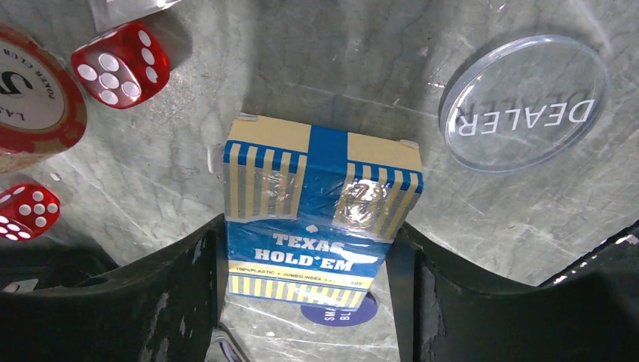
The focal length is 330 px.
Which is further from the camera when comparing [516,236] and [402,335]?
[516,236]

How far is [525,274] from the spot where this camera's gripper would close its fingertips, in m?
0.125

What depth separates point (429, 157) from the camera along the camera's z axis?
0.125 m

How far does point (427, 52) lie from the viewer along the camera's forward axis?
3.84 inches

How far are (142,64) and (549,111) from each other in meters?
0.128

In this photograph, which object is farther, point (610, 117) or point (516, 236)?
point (516, 236)

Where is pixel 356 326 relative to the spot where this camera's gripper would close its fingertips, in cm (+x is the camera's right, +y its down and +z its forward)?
(2.8, 8.4, 8.0)

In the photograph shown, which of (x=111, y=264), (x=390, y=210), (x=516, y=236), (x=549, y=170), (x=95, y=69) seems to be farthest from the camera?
(x=111, y=264)

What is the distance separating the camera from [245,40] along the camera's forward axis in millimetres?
96

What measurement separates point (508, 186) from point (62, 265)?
8.00 inches

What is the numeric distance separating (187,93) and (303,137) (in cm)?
4.2

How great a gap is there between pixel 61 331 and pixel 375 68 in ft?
0.314

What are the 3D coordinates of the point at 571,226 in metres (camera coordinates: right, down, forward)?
(0.115, 0.022, 0.151)

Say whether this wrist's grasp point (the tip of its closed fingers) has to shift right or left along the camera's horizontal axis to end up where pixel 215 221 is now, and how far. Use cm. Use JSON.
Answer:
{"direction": "left", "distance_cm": 3.8}

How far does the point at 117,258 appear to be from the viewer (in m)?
0.176

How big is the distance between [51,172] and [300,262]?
10.9cm

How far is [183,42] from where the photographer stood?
9.7 cm

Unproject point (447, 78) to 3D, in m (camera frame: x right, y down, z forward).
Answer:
(0.038, -0.032, 0.103)

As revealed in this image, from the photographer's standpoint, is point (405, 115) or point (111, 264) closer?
point (405, 115)

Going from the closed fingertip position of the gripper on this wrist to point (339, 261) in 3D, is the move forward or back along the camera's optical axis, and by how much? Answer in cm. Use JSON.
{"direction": "back", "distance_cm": 2.5}

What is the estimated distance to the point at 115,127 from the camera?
11.8 centimetres

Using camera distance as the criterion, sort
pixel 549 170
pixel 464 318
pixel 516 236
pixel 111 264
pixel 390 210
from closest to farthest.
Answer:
1. pixel 464 318
2. pixel 390 210
3. pixel 549 170
4. pixel 516 236
5. pixel 111 264

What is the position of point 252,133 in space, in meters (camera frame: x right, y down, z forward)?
(-0.022, -0.014, 0.100)

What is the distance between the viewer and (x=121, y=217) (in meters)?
0.153

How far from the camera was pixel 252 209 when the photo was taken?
0.107 meters

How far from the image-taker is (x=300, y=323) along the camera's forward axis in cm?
22.8

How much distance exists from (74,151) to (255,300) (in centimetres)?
13.0
